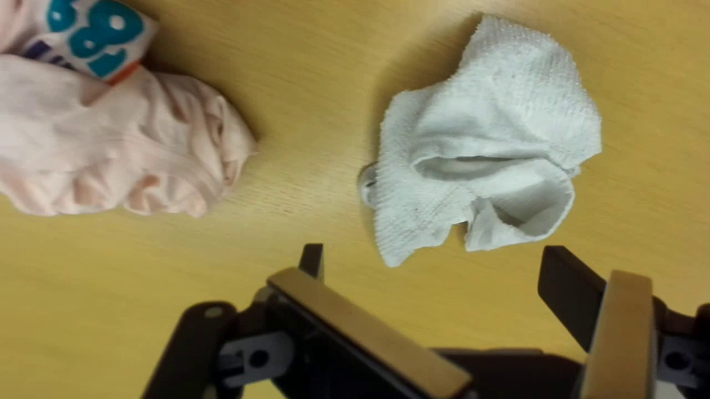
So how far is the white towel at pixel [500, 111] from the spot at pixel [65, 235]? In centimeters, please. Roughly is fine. 42 cm
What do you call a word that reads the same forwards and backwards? It is called a palindrome.
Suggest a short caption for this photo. Gripper above crumpled cloths
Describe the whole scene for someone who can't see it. A crumpled white cloth lies on a yellowish wooden surface, with a bunched pale pink cloth to its left, partly cut off by the edge of the photo. The dark fingers of a gripper, with tan strips on them, reach in from the bottom.
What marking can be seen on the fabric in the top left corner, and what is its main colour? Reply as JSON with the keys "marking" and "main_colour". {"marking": "printed characters", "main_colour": "teal"}
